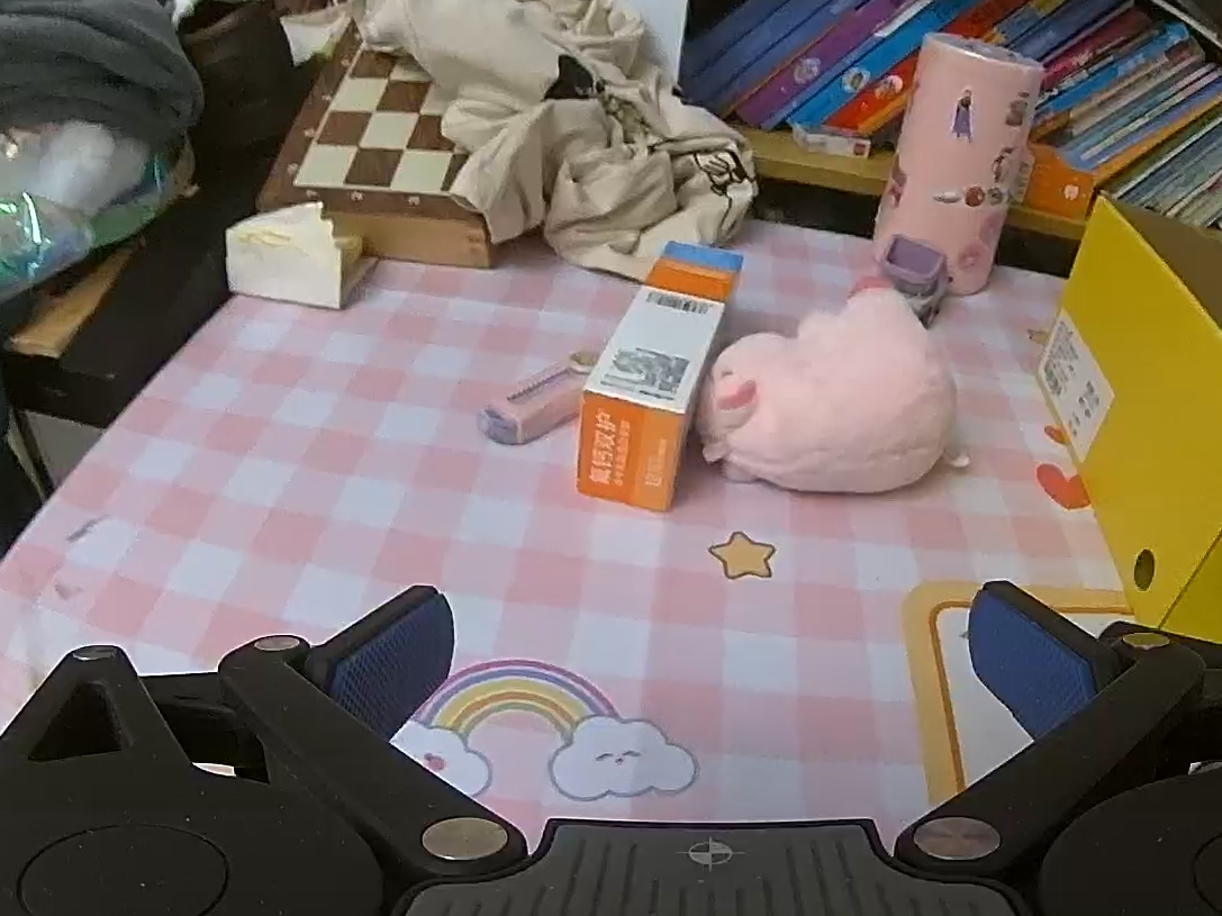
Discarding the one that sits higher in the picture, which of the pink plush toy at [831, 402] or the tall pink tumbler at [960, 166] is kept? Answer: the pink plush toy
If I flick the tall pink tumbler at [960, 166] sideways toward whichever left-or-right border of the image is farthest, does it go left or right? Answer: left
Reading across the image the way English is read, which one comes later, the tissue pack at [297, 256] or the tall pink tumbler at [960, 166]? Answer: the tall pink tumbler
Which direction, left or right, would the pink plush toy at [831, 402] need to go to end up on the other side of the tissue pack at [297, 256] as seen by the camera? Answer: left
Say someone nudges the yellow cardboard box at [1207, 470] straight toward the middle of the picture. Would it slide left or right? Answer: left
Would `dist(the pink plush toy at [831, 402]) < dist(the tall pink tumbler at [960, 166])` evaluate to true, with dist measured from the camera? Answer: yes
